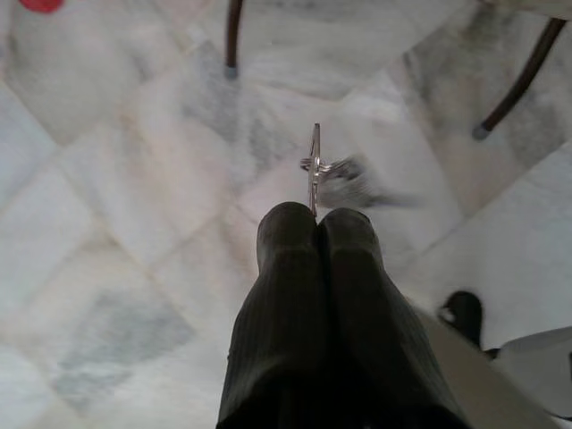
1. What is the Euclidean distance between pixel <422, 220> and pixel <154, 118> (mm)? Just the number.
513
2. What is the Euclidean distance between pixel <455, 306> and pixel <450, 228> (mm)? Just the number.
137
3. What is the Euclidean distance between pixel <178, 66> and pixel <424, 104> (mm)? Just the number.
454
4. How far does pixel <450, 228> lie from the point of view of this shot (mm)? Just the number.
649
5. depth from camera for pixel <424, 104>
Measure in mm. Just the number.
658
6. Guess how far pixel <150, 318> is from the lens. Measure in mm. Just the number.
623
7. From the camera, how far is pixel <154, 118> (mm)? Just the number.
642
